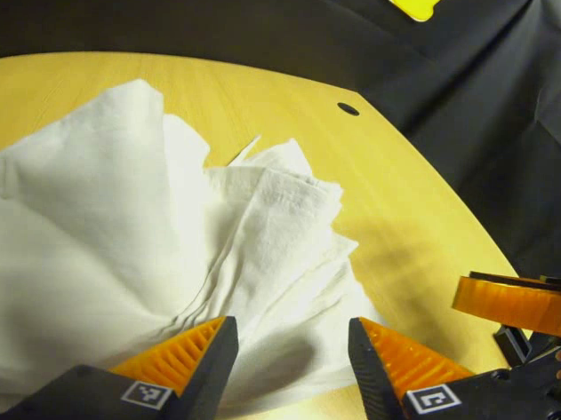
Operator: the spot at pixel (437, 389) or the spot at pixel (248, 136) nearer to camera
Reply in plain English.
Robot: The spot at pixel (437, 389), it seems.
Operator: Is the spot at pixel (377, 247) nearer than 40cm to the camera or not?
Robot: Yes
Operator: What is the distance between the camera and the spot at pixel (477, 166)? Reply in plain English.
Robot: The spot at pixel (477, 166) sits about 71.3cm away.
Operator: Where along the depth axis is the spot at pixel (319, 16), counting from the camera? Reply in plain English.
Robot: It's 41.5cm away.
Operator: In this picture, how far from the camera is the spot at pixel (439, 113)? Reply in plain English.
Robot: Somewhere near 70.8cm.
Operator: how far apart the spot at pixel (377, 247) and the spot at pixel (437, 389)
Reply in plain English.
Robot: I'd say 27.4cm.
